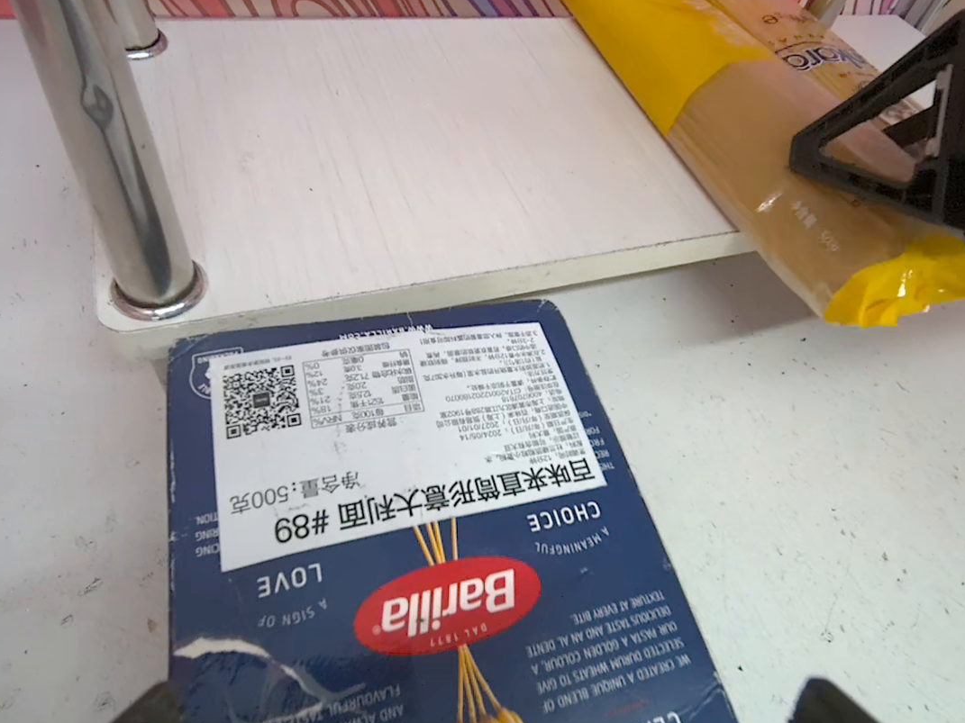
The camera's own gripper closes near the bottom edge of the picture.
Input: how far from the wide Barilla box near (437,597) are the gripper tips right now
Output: roughly 6.8 cm
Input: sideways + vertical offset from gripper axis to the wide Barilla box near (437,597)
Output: left by 1.2 cm, down by 3.4 cm
